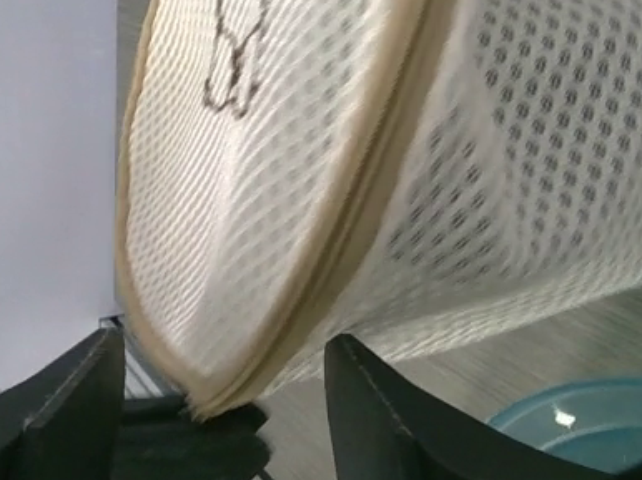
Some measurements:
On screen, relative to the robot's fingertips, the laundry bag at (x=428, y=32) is higher.
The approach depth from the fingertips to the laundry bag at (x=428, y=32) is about 12mm.
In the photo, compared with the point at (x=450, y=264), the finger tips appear lower.
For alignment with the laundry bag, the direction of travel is right.
